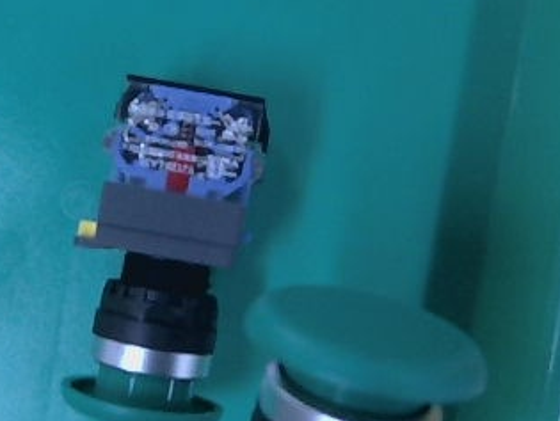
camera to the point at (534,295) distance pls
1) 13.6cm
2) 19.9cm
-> 2)
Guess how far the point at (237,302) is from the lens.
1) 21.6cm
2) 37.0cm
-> 1)
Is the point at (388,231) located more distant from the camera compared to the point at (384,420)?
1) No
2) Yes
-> 2)
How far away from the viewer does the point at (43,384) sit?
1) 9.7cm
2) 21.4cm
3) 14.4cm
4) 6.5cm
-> 2)
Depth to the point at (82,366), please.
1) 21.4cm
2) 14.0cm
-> 1)
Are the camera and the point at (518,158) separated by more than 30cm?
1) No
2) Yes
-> 1)
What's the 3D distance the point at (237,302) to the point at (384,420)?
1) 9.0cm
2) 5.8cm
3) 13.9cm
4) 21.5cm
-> 1)
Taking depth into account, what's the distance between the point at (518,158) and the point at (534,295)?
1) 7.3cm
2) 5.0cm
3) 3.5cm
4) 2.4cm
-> 3)
